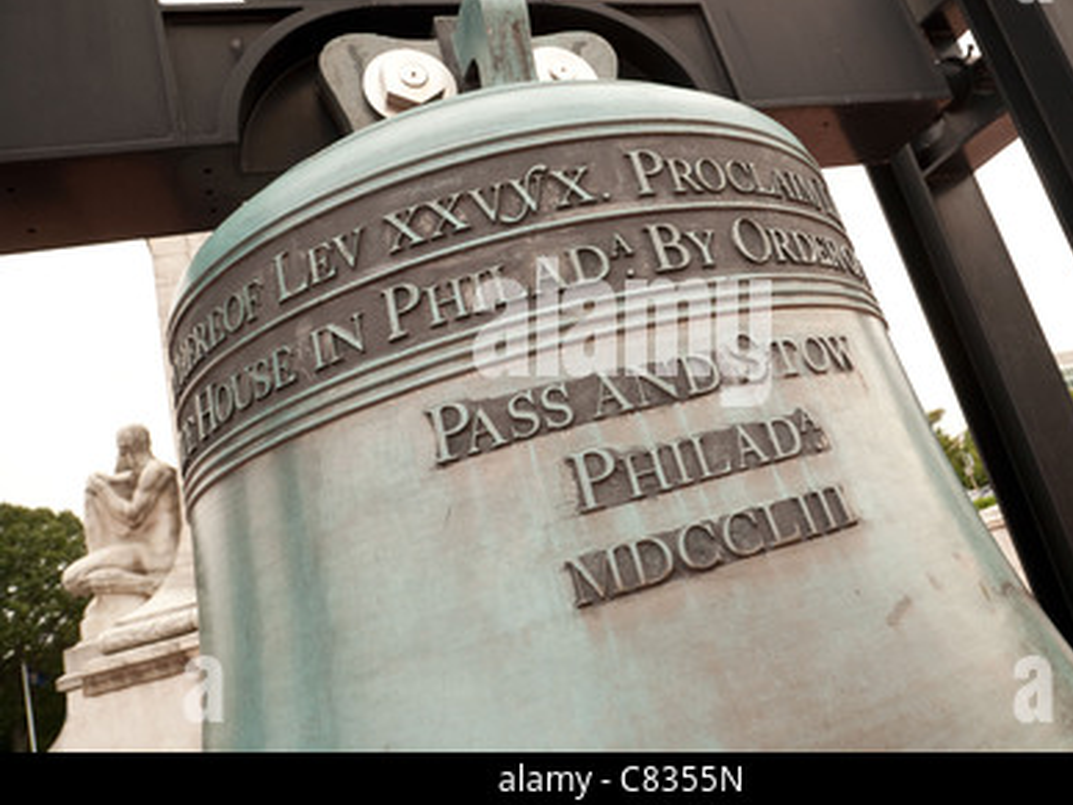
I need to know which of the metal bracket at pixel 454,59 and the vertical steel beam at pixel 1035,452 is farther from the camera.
the vertical steel beam
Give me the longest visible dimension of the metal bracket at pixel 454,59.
0.6m
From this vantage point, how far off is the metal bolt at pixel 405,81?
2.1m
